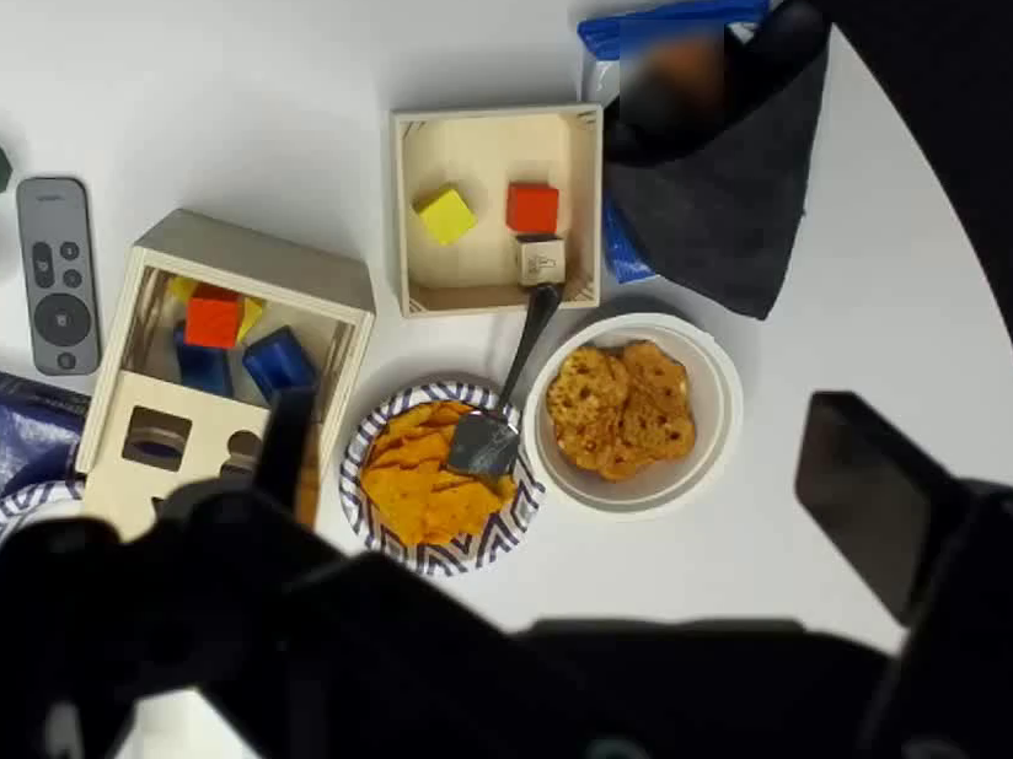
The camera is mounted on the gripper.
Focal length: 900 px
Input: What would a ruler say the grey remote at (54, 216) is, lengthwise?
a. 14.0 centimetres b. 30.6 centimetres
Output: a
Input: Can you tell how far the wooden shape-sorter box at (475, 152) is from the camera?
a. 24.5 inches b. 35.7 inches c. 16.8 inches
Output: a
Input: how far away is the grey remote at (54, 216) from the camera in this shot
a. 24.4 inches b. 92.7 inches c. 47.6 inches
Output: a
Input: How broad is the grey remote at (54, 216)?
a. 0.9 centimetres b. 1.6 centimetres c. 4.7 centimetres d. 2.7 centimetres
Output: c
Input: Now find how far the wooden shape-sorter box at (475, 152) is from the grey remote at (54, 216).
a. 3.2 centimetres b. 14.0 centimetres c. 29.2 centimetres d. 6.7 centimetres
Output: c
